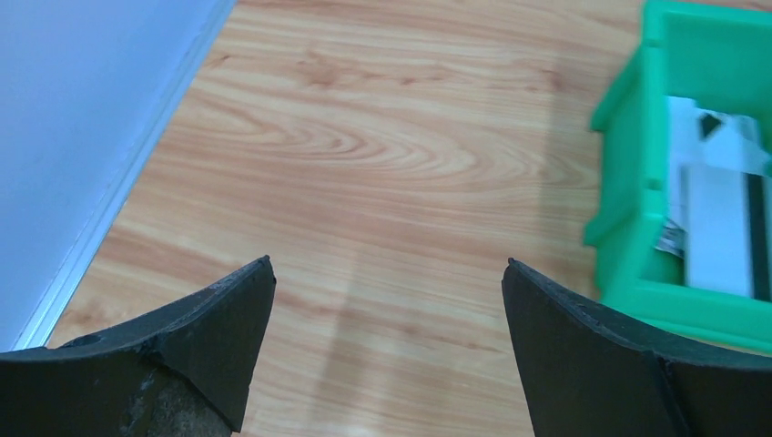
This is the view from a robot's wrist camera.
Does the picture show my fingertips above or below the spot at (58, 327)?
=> above
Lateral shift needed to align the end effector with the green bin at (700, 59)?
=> 7.6 inches right
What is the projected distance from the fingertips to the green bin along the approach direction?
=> around 6.0 inches
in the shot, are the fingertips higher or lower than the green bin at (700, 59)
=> lower
